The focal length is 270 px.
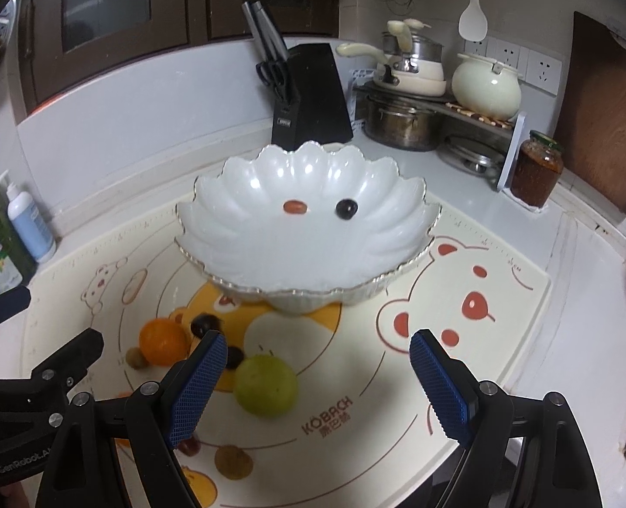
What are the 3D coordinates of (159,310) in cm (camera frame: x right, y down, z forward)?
(-16.4, 6.0, 25.0)

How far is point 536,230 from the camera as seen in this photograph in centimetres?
35.7

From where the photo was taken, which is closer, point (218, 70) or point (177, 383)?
point (177, 383)

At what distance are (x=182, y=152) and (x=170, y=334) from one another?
39.9 centimetres

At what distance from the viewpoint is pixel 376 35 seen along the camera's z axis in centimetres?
52.9

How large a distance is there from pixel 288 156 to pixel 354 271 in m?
0.207

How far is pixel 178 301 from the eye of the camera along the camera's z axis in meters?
0.260

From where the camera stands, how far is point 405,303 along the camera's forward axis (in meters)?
0.258

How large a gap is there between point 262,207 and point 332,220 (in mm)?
98

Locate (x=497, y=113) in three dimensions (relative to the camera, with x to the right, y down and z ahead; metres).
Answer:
(0.368, -0.284, 0.391)

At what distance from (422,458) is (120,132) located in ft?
2.003

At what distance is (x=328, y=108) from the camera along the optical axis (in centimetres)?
48.2

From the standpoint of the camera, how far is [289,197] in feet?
1.232

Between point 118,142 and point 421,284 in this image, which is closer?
point 421,284

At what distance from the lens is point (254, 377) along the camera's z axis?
6.49 inches

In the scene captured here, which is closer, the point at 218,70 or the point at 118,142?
the point at 118,142

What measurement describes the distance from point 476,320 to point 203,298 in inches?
11.32

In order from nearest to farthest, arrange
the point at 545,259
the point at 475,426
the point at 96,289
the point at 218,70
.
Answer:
the point at 475,426 → the point at 96,289 → the point at 545,259 → the point at 218,70

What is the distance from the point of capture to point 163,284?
0.909 ft

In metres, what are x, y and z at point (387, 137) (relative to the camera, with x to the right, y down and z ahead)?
(0.168, -0.269, 0.559)

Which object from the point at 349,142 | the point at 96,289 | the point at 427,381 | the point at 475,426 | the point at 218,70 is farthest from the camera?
the point at 349,142

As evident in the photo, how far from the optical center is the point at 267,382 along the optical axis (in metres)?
0.163

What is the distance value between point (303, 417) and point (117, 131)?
52.0 centimetres
